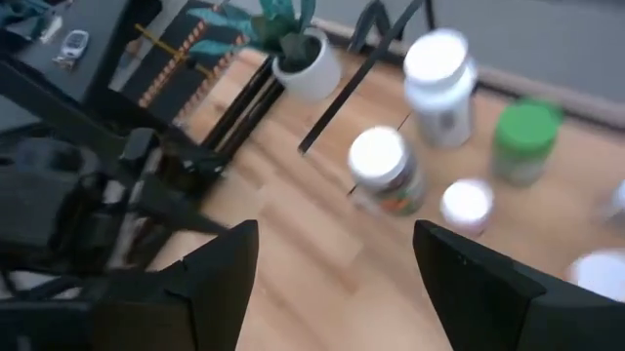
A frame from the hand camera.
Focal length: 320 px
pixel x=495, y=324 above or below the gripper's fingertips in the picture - below
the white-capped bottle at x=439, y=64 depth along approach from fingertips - 20.1 cm
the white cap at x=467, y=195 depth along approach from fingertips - 15.8 cm
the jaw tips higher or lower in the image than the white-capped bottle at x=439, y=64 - lower
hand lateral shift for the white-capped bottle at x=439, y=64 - right 10.3 cm
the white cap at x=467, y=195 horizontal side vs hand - right
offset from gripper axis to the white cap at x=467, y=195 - right 12.7 cm, then down 5.6 cm
